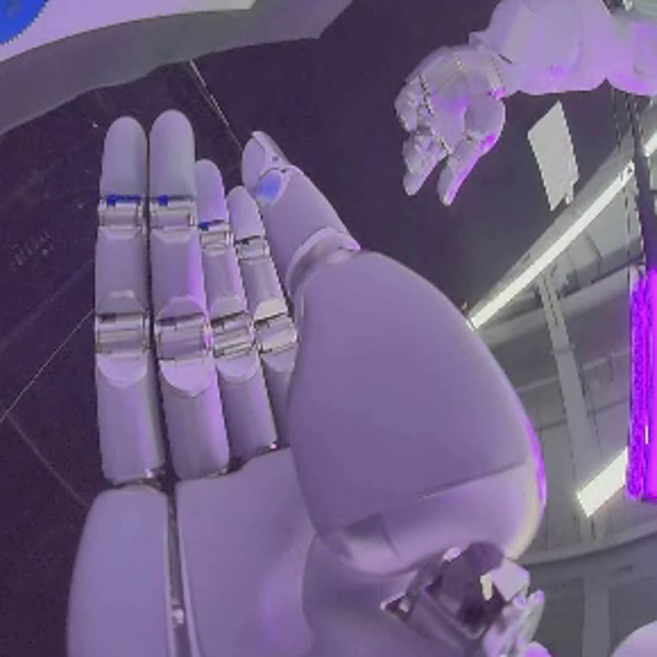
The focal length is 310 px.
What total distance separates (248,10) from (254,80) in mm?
592

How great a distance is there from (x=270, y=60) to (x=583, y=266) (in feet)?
10.752

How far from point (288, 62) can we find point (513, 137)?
841 millimetres

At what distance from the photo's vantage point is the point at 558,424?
2295mm

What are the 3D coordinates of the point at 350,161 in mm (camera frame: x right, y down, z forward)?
(72, -439, 941)

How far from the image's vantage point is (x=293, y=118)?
86.4 centimetres

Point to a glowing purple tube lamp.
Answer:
[655, 374]

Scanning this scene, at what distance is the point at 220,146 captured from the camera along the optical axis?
85.6 cm

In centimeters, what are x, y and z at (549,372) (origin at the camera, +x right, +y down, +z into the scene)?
(202.0, 40.3, 240.2)

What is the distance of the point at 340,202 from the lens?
996 millimetres

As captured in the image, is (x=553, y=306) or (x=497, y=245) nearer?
(x=497, y=245)

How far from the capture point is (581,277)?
8.073 ft

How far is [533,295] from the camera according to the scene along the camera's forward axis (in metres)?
2.684

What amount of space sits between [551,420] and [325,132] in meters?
2.760

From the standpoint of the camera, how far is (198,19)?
23.6 centimetres

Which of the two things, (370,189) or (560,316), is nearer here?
(370,189)

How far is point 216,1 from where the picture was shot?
23.0cm

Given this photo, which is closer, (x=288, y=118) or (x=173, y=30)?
(x=173, y=30)
